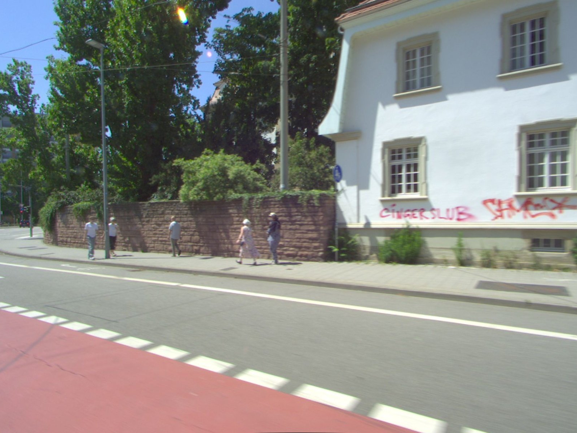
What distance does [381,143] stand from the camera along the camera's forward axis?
11.9m

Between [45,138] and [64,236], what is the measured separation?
15798 mm

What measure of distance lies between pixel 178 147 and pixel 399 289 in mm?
16427

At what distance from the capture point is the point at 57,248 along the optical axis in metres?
20.4

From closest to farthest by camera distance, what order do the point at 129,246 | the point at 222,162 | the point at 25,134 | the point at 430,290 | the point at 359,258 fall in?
the point at 430,290 < the point at 359,258 < the point at 222,162 < the point at 129,246 < the point at 25,134

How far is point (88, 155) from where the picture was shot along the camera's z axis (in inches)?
1358

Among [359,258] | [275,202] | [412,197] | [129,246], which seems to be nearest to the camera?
[412,197]

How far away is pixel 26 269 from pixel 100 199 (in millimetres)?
11794

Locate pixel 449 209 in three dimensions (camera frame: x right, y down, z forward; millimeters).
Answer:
(4930, -209, 10738)

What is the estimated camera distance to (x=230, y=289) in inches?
333

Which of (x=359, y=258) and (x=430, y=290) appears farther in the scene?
(x=359, y=258)

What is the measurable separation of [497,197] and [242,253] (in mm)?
8025

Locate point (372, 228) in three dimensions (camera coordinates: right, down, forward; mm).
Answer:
(2842, 409, 11902)

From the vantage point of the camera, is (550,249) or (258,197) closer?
(550,249)

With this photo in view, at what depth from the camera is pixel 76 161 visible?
37895 millimetres

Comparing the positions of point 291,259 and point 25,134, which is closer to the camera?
point 291,259

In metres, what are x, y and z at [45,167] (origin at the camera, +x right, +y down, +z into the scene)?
(-23.79, -4.59, 35.49)

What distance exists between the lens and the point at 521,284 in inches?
312

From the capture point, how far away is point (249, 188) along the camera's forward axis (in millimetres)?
15550

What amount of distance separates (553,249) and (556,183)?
1.78 meters

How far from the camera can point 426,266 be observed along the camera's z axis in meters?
10.7

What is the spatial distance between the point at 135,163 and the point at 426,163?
56.0 feet

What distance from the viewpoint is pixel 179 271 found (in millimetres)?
11588
